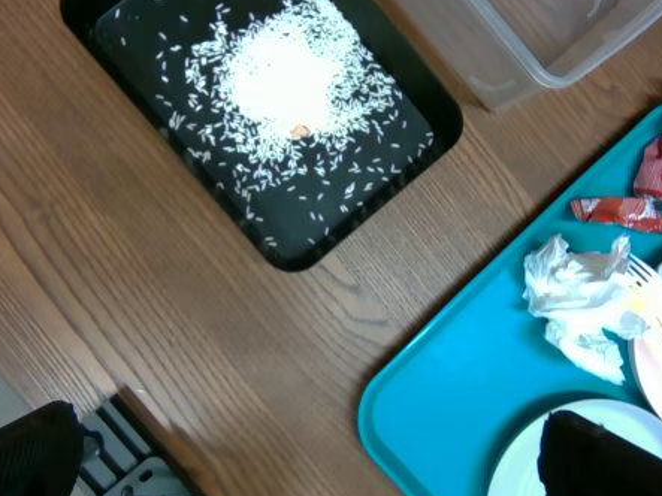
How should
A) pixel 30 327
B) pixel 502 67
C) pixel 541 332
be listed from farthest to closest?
pixel 541 332
pixel 30 327
pixel 502 67

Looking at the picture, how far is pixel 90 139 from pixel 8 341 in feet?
0.561

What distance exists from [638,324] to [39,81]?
49.6 cm

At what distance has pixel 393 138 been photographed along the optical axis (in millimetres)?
403

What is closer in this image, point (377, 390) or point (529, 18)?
point (377, 390)

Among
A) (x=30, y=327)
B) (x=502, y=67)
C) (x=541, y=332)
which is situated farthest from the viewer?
(x=541, y=332)

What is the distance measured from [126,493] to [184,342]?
0.386ft

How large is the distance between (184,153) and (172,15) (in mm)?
110

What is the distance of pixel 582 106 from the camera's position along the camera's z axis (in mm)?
426

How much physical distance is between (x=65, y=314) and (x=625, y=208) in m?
0.457

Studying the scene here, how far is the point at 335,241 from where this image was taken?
39.6 cm

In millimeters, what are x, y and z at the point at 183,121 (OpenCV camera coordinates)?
(-118, -100, 383)

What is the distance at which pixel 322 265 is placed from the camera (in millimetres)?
397

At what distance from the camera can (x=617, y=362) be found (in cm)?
37.7

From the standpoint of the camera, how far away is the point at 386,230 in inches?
15.90

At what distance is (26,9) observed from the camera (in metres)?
0.374

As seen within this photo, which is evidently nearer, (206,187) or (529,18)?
(206,187)

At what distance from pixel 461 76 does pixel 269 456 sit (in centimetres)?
34.9

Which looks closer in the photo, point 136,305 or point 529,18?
point 136,305

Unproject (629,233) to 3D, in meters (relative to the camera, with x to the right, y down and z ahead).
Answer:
(0.253, -0.012, 0.420)

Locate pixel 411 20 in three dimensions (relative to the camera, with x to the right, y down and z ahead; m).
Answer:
(0.066, -0.187, 0.404)

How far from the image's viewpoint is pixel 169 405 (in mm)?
380

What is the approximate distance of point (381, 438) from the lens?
0.396m
